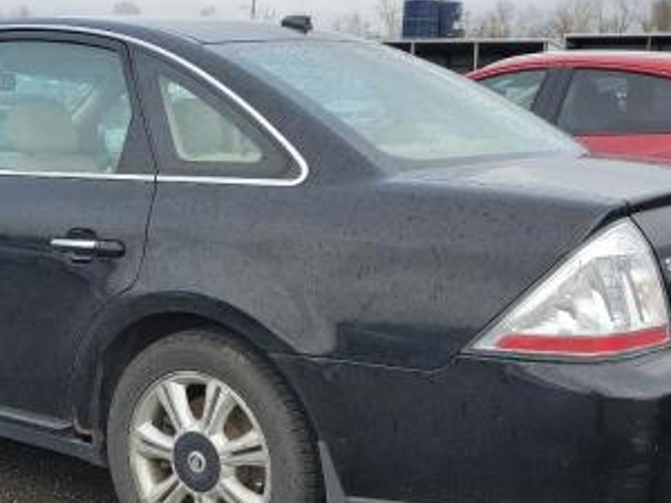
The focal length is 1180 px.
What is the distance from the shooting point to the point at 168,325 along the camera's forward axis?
3.36m

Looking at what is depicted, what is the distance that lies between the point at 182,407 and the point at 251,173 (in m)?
0.69

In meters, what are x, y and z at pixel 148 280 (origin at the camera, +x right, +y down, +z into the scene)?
(-0.53, 0.08, 3.30)

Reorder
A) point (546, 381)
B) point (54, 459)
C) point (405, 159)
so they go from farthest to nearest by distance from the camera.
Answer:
point (54, 459) → point (405, 159) → point (546, 381)

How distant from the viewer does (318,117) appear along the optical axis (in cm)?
330

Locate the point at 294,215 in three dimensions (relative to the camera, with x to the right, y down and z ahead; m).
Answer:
(-0.11, -0.09, 3.12)

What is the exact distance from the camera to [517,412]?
110 inches

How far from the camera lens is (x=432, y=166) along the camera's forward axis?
327cm

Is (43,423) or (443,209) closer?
(443,209)

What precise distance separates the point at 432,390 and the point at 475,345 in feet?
0.51

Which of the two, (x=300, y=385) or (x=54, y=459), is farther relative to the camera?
(x=54, y=459)

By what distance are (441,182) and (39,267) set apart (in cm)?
128

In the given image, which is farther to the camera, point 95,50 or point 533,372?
point 95,50

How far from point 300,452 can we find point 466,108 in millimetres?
1422

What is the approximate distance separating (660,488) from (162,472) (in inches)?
55.8

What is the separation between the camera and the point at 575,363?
277 cm

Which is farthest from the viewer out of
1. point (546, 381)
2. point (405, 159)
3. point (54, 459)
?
point (54, 459)

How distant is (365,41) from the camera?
4456 millimetres

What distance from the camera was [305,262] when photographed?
3.06 metres

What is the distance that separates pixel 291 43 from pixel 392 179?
3.36ft

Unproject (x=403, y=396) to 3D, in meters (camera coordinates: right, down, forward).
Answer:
(0.17, 0.36, 2.92)

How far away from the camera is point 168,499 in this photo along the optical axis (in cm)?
341

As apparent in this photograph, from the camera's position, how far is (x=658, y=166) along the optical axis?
3.52 metres
